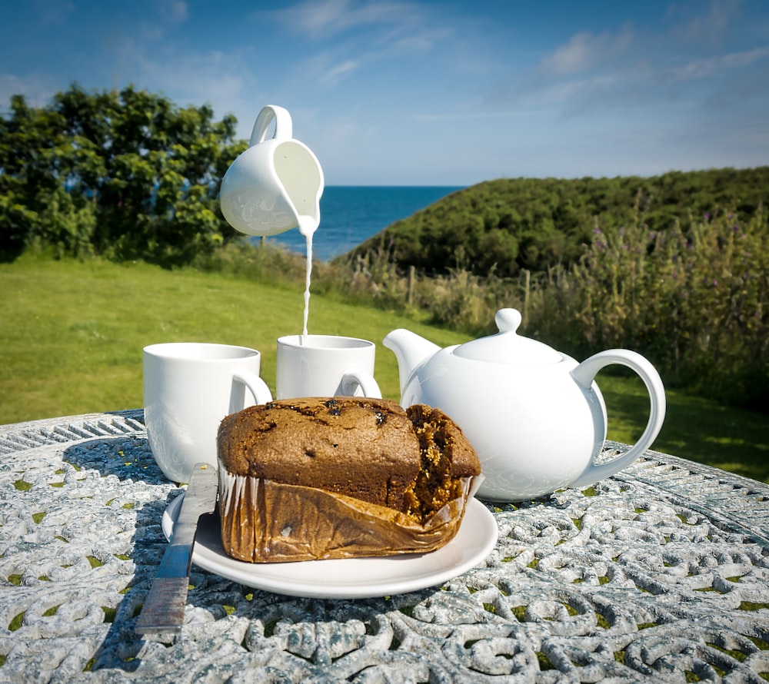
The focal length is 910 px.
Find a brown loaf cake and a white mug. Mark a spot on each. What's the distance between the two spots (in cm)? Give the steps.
Brown loaf cake: pixel (339, 479), depth: about 52.7 cm
White mug: pixel (194, 399), depth: about 63.8 cm
Offset in the image plane: about 11.4 cm
Depth offset = 63.8 - 52.7 = 11.1 cm
Total distance = sqrt(offset in the image plane^2 + depth offset^2) = sqrt(11.4^2 + 11.1^2) = 15.9 cm
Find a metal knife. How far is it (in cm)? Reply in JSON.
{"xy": [179, 557], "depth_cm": 46.9}
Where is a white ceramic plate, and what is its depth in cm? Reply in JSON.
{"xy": [347, 568], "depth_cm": 49.9}
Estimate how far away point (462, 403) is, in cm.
63.4
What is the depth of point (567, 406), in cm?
63.1
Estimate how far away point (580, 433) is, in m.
0.630
